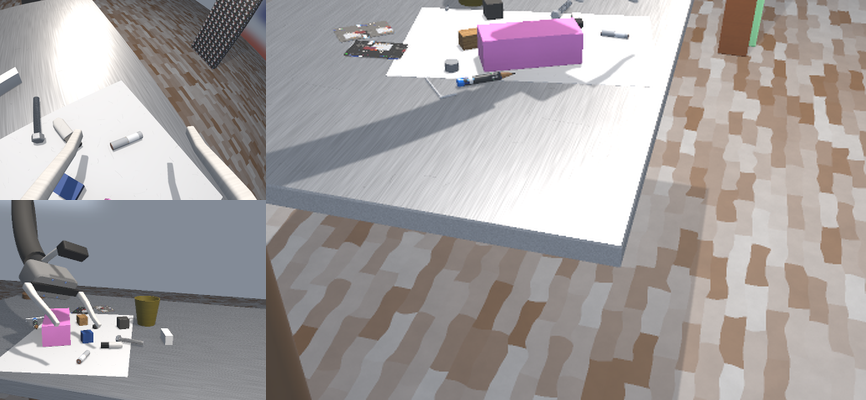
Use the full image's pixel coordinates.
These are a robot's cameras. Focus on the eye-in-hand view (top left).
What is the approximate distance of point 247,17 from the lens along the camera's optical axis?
3.645 ft

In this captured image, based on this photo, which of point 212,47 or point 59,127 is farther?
point 212,47

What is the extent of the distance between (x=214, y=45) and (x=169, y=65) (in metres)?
0.643

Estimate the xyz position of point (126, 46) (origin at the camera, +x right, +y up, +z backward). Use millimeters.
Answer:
(-14, 115, -326)

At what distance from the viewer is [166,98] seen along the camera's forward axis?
265 millimetres

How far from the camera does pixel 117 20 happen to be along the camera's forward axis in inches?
72.47

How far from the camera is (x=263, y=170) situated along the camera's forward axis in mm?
1041

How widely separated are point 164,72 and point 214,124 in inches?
25.69

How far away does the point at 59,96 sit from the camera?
0.711 feet

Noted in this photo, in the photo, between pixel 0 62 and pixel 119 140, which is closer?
pixel 119 140

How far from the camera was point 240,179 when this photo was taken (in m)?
0.953

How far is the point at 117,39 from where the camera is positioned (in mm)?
335

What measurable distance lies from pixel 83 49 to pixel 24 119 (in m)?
0.175

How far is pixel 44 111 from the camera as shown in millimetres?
197

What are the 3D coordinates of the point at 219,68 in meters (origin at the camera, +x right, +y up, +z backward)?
(1.113, 0.404, -1.788)

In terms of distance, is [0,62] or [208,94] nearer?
[0,62]

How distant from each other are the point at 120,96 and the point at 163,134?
8.7cm
